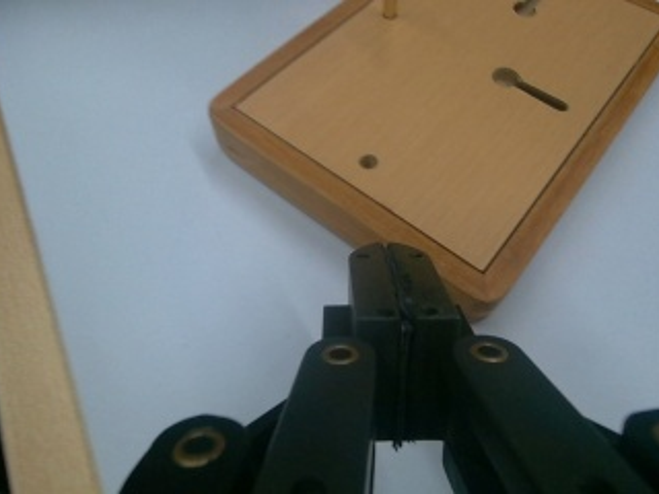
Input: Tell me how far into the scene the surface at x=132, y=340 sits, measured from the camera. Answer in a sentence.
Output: I'd say 14.3 centimetres.
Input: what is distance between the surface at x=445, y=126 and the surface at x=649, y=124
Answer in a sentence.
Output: I get 10.3 centimetres.
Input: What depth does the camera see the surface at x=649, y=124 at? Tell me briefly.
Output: About 18.7 centimetres from the camera.
